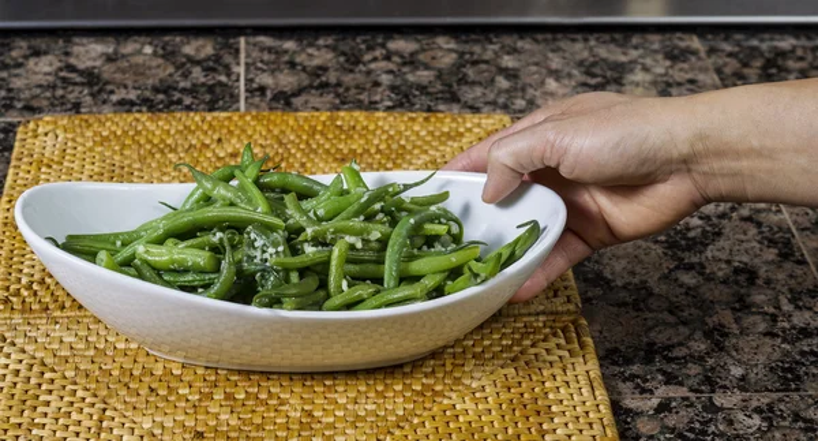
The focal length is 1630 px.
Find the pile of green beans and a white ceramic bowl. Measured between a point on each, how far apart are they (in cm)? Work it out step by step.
Pile of green beans: pixel (301, 242), depth ≈ 89.2 cm
White ceramic bowl: pixel (277, 328), depth ≈ 84.2 cm
Offset in the image plane ≈ 4.5 cm
Depth offset = 89.2 − 84.2 = 5.0 cm
Total distance = √(offset in the image plane² + depth offset²) = √(4.5² + 5.0²) = 6.7 cm
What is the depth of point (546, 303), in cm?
97.8
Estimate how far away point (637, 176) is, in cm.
97.8
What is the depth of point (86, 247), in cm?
90.3
